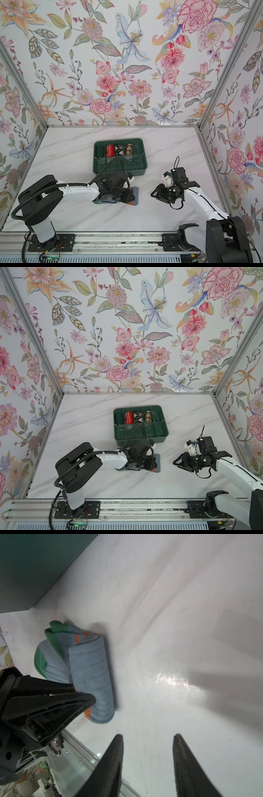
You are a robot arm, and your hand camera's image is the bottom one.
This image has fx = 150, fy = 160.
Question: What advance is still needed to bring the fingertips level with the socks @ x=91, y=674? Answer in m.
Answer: The socks @ x=91, y=674: 0.066 m.

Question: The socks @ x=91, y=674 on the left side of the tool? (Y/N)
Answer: Y

